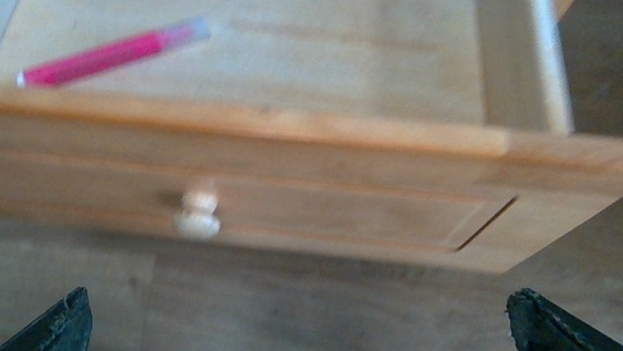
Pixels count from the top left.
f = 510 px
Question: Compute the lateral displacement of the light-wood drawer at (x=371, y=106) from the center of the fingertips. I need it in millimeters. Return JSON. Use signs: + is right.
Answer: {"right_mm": 70}

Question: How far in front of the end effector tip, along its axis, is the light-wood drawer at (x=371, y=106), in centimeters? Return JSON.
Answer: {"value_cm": 23.3}

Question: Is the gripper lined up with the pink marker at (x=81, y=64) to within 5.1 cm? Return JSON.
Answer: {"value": false}

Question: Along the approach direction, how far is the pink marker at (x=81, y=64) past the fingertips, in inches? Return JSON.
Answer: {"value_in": 10.2}

